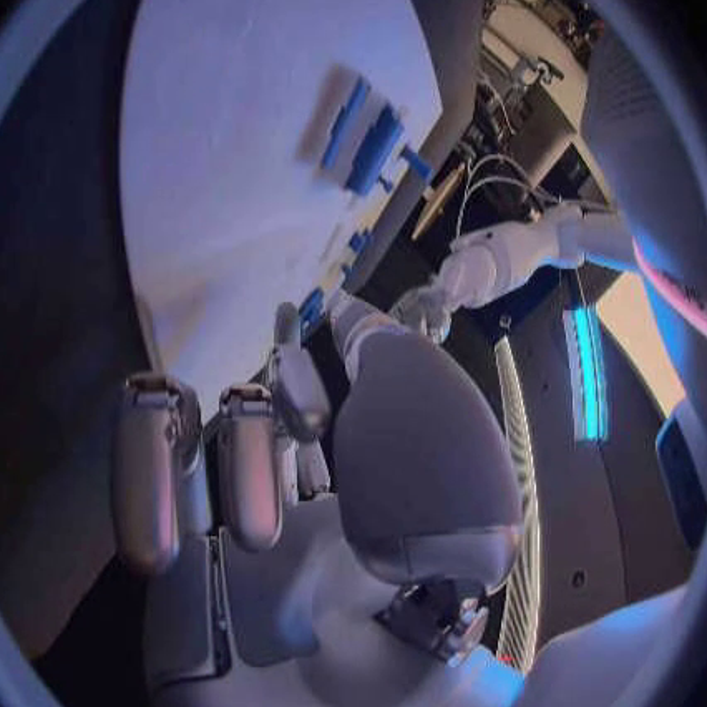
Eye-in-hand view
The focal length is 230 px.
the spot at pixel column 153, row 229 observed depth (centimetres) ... 6.6
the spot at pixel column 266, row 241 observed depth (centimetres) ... 15.2
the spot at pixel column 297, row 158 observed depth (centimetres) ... 11.9
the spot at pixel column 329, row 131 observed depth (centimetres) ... 12.4
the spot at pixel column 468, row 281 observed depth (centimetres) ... 35.7
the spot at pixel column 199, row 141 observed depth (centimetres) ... 6.1
